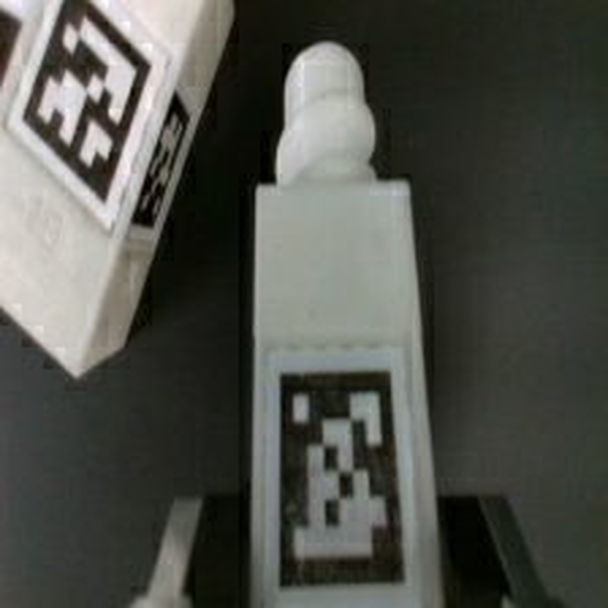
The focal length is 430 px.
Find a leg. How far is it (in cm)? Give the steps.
Pixel: (332, 354)
Opposite edges: (253, 325), (419, 325)
Apparent size = 419 - 253 = 166 px
Physical size ≈ 2.9 cm
Distance from the camera = focal length · physical size / apparent size = 430 · 2.9 / 166 = 7.5 cm
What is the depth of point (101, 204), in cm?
9.3
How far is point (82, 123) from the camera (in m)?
0.092
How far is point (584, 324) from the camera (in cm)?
13.6
